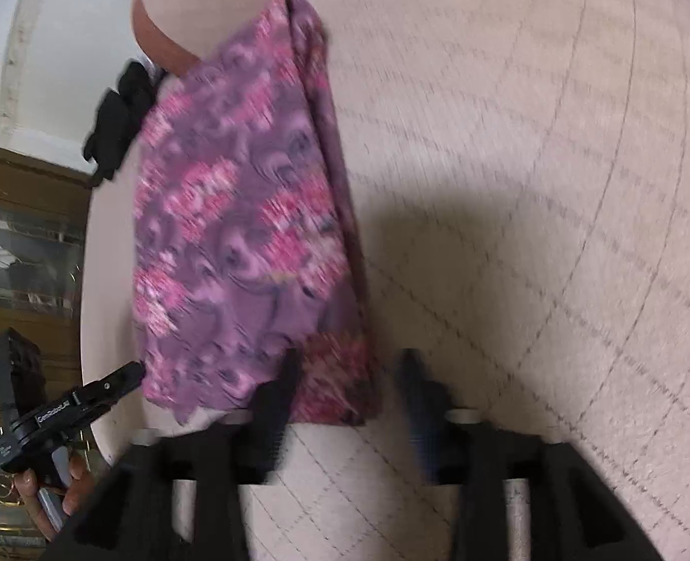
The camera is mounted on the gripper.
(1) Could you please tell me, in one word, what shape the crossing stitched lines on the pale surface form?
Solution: Diamond
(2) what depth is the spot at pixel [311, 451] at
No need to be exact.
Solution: 14 centimeters
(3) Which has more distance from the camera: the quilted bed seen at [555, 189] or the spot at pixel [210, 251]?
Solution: the spot at pixel [210, 251]
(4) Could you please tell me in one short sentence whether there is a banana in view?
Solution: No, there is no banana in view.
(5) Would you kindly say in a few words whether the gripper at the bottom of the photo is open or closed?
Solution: It is open.
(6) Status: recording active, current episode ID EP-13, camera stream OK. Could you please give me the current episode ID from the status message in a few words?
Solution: Episode ID EP-13
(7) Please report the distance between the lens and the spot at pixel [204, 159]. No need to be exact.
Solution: 21 centimeters
